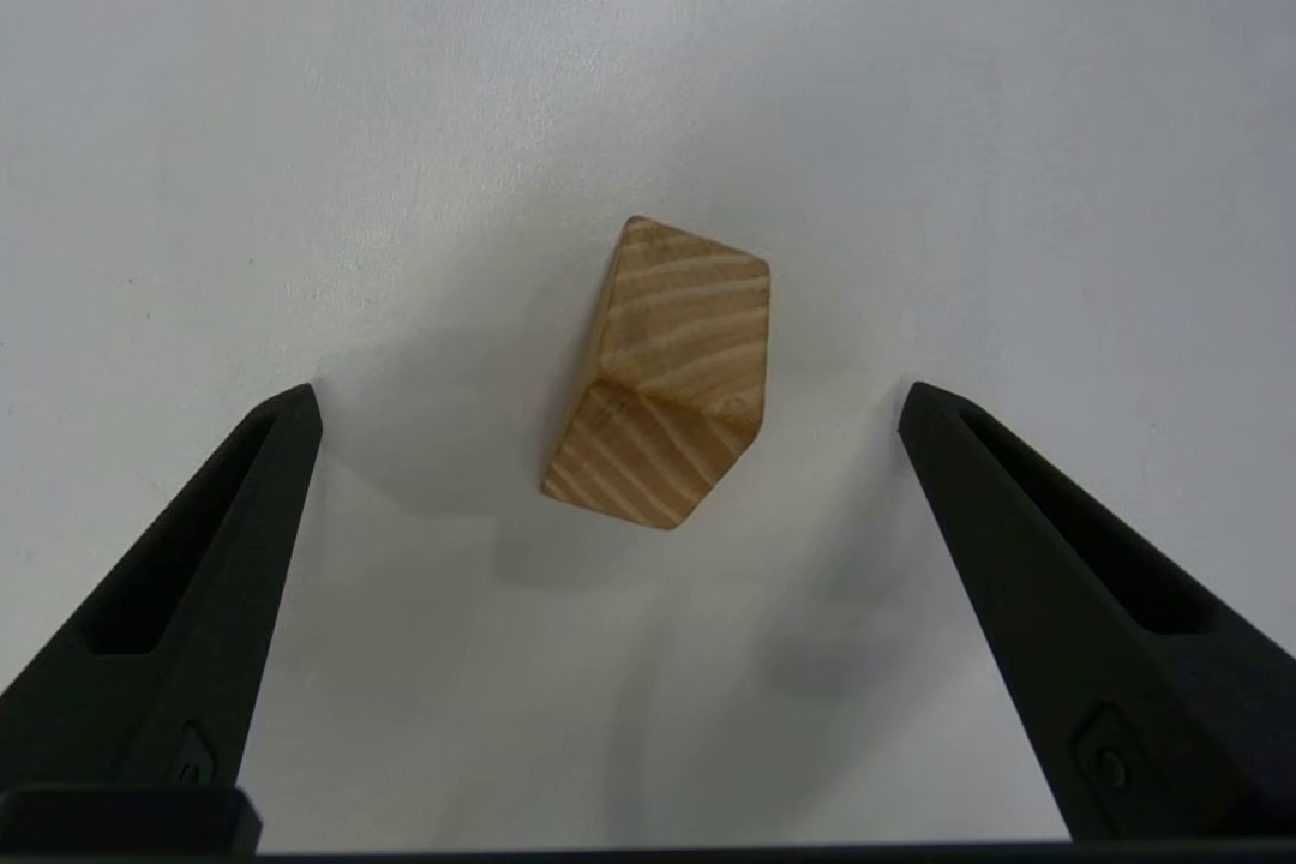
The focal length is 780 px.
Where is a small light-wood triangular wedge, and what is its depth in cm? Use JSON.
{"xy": [661, 375], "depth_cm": 10.8}
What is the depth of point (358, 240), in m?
0.123
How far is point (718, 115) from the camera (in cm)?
12.1
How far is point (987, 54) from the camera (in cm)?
12.1
